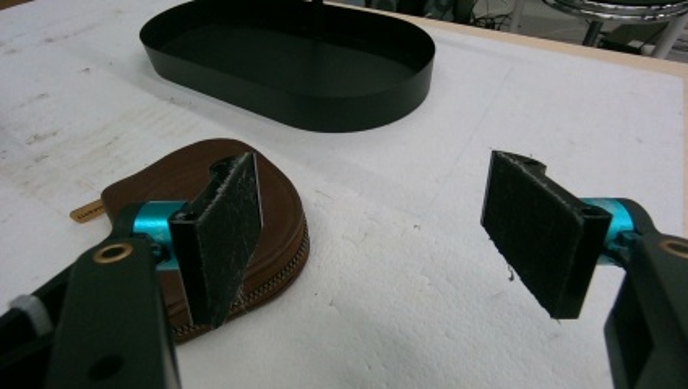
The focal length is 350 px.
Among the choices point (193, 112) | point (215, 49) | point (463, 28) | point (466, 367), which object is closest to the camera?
point (466, 367)

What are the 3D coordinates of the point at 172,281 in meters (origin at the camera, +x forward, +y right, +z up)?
(0.140, -0.068, -0.034)

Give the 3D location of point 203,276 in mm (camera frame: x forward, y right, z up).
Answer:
(77, -30, -18)

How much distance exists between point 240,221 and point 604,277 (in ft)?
0.55

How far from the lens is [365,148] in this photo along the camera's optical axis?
0.24 meters

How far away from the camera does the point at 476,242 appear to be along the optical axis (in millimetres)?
182

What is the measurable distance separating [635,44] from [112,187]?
2035 mm

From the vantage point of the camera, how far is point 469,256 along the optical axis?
17.7 cm

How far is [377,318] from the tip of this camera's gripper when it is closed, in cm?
6.5

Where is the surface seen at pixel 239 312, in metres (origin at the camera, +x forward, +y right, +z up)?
(0.158, -0.046, -0.052)

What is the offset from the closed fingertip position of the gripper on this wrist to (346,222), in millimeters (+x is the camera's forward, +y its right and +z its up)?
(84, -7, -7)

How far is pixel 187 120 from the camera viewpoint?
0.905 feet

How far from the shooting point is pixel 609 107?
0.26 metres

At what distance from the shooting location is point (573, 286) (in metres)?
0.08

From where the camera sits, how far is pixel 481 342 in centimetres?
14.7

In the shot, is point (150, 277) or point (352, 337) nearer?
point (150, 277)

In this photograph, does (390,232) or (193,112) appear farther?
(193,112)

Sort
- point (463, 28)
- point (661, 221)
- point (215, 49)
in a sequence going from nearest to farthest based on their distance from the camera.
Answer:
point (661, 221) < point (215, 49) < point (463, 28)

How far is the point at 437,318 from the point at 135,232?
12.6 centimetres

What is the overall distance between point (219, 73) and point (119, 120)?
92mm

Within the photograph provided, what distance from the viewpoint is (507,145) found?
0.773 feet

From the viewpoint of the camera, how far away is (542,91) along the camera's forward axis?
28.1 cm

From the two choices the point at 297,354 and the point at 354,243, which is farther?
the point at 354,243

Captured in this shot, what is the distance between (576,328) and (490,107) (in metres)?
0.17

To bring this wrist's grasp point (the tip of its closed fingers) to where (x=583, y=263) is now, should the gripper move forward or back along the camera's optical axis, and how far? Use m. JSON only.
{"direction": "back", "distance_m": 0.036}

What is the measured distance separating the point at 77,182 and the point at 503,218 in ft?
0.85

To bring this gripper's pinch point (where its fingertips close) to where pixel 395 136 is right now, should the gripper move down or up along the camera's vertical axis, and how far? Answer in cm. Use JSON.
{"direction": "up", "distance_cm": 4.9}
